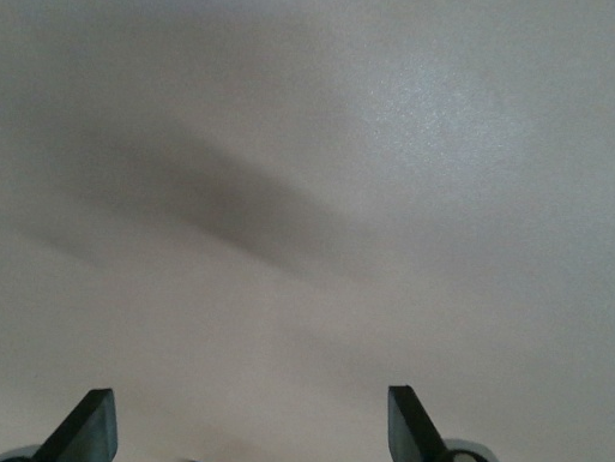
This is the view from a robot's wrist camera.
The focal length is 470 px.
In this photo, of pixel (465,361) and pixel (614,101), the one closer to the camera is pixel (614,101).
The distance from the camera to pixel (255,328) comes out to 26 cm.
From the viewpoint of this photo, pixel (18,443) is 29 cm away.
Pixel (178,145) is at a depth of 23 cm.
The distance from the camera to pixel (391,78) comes out to 22 cm.
